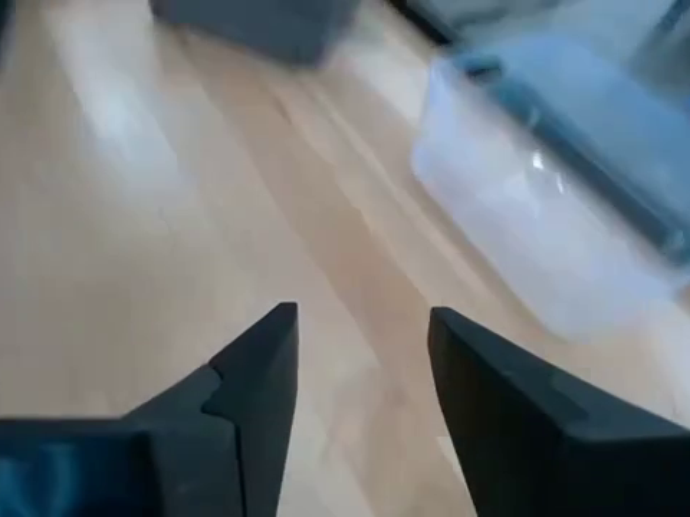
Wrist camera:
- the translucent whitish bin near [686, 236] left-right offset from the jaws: right 0.251 m
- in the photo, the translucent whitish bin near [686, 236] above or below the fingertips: above
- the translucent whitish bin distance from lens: 0.323 m
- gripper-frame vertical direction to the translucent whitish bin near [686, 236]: down
